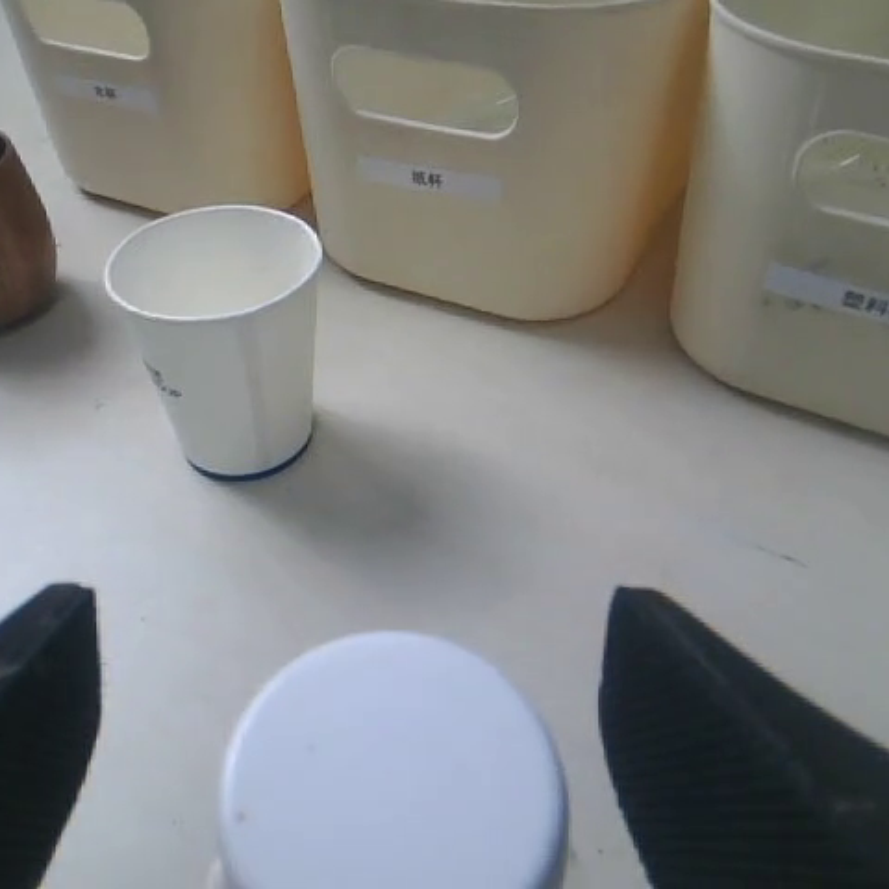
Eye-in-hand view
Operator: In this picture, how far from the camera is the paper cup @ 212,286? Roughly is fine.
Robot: roughly 35 centimeters
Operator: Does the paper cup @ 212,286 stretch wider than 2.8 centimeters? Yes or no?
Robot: yes
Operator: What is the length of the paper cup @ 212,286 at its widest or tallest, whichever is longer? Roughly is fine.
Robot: roughly 10 centimeters
